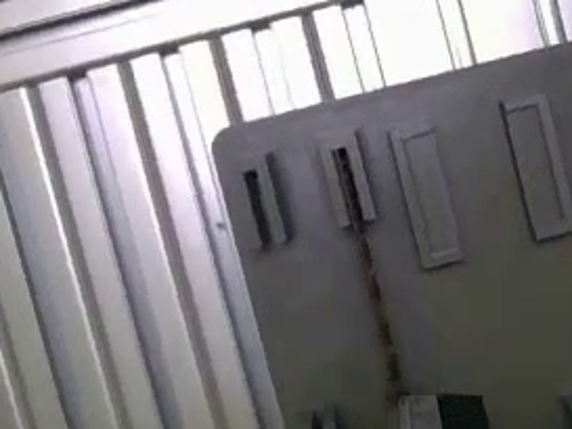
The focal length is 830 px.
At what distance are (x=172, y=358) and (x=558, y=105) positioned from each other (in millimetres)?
194

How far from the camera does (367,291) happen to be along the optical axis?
34.4 cm

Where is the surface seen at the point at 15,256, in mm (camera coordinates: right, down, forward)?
(-113, 17, 363)

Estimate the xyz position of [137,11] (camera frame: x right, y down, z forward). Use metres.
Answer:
(-0.062, -0.086, 0.352)

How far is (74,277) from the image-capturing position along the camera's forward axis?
1.192ft

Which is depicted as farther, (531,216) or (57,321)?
(57,321)

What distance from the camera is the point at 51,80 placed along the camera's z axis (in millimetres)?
358

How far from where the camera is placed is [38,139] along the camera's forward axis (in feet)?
1.178

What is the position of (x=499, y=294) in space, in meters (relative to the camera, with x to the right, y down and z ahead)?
(0.089, 0.033, 0.340)

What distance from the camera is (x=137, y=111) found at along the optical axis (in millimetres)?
355

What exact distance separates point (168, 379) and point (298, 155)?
11.2 cm

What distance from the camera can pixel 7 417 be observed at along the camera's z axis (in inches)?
14.58

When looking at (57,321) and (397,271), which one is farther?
(57,321)

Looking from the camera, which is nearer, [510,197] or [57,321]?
[510,197]

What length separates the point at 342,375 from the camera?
34.9 centimetres

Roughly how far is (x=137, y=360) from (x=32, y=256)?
0.207 ft

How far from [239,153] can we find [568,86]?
13.8cm

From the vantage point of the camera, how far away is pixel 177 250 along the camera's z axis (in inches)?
14.12

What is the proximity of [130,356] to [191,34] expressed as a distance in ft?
0.456

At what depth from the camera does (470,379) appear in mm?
345

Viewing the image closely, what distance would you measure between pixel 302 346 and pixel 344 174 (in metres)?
0.077
